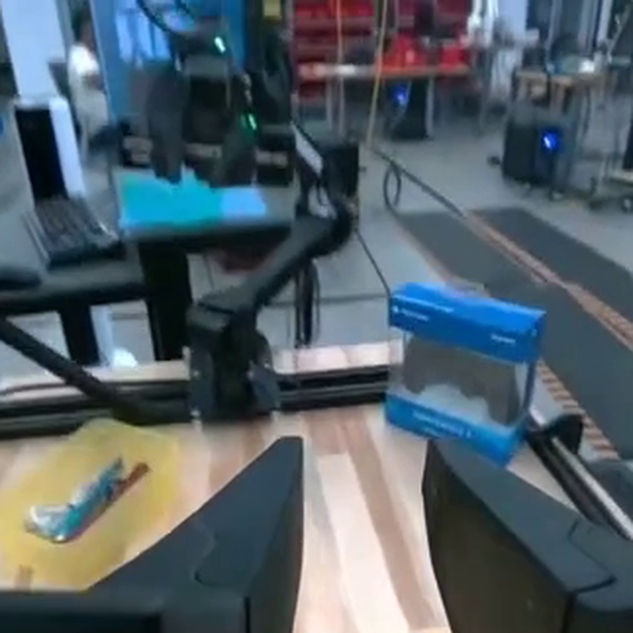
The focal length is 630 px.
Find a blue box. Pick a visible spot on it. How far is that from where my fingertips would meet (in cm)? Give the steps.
Where the fingertips would meet: at (364, 463), depth: about 10.9 cm
Blue box: at (467, 351), depth: about 73.6 cm
Ahead = object depth - fingertip depth = 73.6 - 10.9 = 62.7 cm
Right of the fingertips: about 18.0 cm
Down from the fingertips: about -2.3 cm
Total distance = sqrt(ahead^2 + right^2 + down^2) = sqrt(62.7^2 + 18.0^2 + (-2.3)^2) = 65.3 cm
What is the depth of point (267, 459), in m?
0.09
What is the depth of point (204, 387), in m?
0.85
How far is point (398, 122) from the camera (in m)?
5.90
